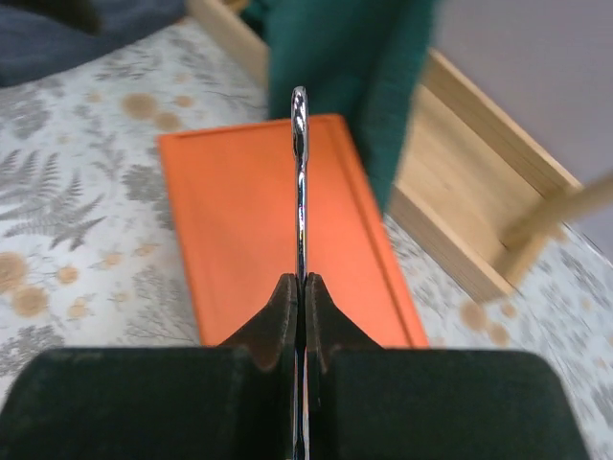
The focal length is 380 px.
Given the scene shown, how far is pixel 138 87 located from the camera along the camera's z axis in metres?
0.473

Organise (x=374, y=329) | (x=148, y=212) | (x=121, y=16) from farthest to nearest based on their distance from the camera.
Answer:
1. (x=121, y=16)
2. (x=148, y=212)
3. (x=374, y=329)

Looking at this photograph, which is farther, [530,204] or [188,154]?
[530,204]

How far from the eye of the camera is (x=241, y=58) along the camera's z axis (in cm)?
50.8

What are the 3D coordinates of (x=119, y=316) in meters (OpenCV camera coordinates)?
(-0.189, 0.083, 0.376)

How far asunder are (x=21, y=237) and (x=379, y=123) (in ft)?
1.218

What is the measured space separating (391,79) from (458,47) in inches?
13.62

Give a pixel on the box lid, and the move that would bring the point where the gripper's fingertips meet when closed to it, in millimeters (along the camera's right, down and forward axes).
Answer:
(260, 230), offset (-34, -22, 140)

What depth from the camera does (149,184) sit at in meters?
0.433

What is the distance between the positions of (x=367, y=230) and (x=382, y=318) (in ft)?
0.237

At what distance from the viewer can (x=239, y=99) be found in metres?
0.504

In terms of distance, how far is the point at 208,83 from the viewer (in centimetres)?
50.1

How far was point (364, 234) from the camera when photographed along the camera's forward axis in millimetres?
310

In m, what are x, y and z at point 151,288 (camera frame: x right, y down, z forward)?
(-0.163, 0.057, 0.393)

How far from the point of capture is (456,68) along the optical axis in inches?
22.33

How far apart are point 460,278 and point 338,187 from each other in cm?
24.9

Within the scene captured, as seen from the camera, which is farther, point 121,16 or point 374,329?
point 121,16

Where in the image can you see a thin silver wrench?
(300,183)

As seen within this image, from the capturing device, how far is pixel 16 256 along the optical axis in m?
0.373
